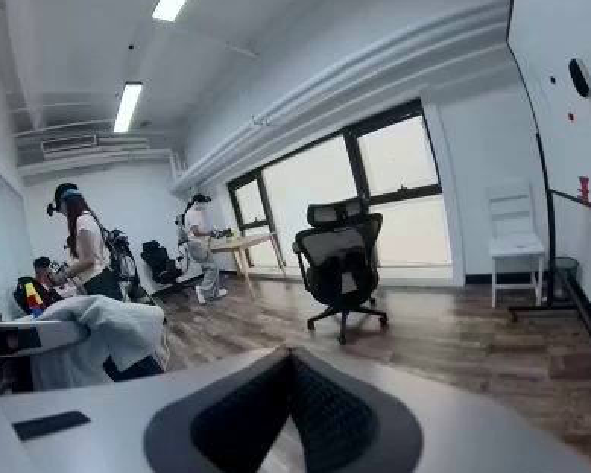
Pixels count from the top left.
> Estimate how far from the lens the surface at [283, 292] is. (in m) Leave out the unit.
2.88
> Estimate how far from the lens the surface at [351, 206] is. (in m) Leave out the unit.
1.19
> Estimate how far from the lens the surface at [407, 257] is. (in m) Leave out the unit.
2.43
